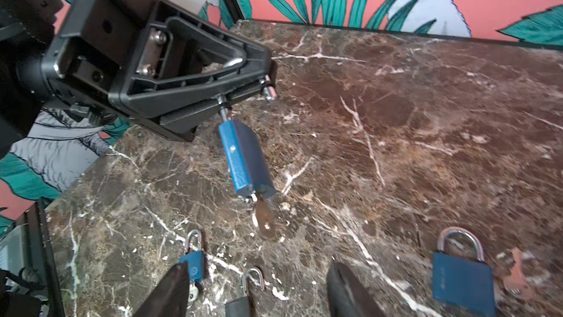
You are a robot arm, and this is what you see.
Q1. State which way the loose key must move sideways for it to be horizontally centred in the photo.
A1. left

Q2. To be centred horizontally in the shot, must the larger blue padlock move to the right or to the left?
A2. left

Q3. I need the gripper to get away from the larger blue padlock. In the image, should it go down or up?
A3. up

